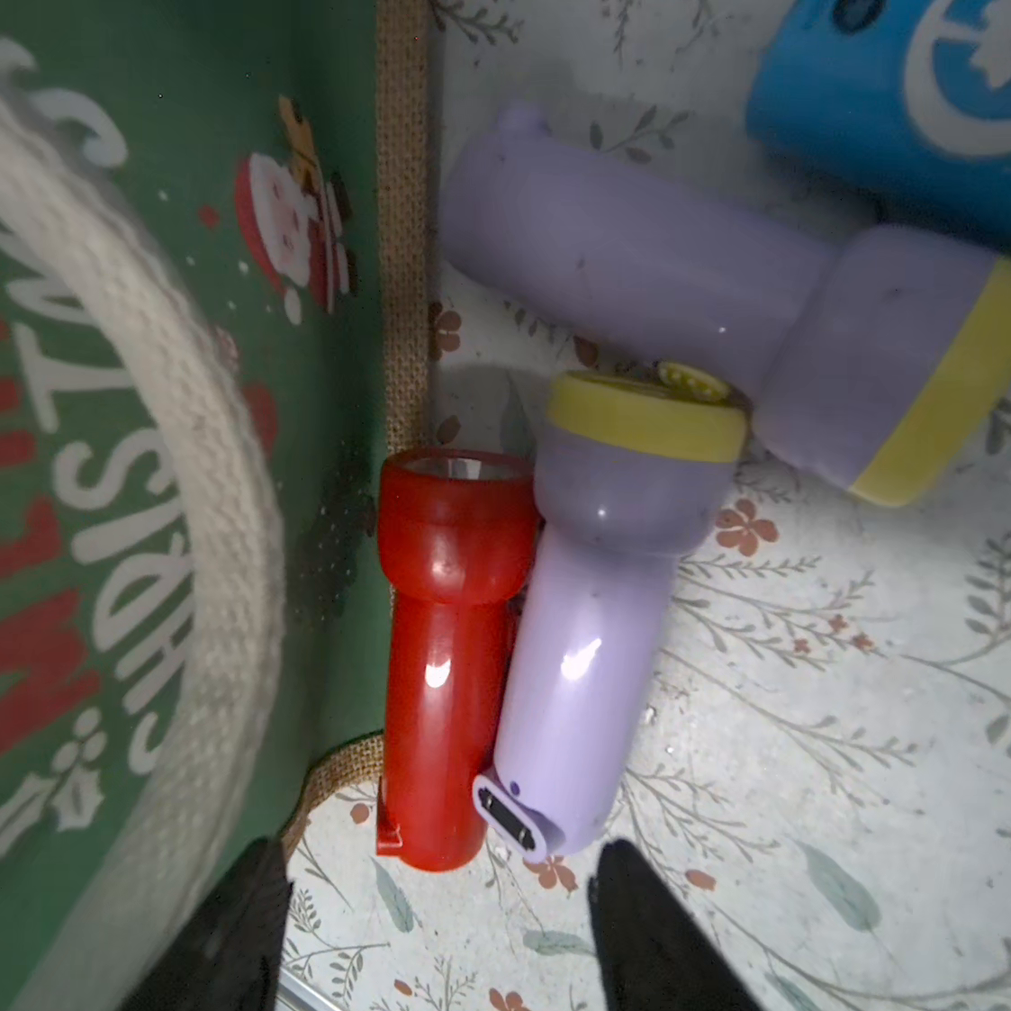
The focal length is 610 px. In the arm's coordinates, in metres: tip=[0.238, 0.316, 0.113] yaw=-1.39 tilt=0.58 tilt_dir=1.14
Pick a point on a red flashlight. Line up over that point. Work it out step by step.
Red flashlight: pixel (458, 519)
Spot straight below the gripper: (574, 713)
Error right in the picture ≈ -0.028 m
Error up in the picture ≈ 0.045 m
Picture right, in the arm's axes = (cos(yaw), sin(yaw)) = (cos(-1.39), sin(-1.39)) = (0.180, -0.984)
Picture up, in the arm's axes = (-sin(yaw), cos(yaw)) = (0.984, 0.180)
Move = error right * picture right + error up * picture up = -0.028 * (0.180, -0.984) + 0.045 * (0.984, 0.180) = (0.039, 0.036) m
New position = tip + move = (0.238, 0.316) + (0.039, 0.036) = (0.277, 0.352) m
Length of the move = sqrt(0.039^2 + 0.036^2) = 0.053 m
Lined up to begin with (within 0.02 m)? 0.053 >= 0.02, so no
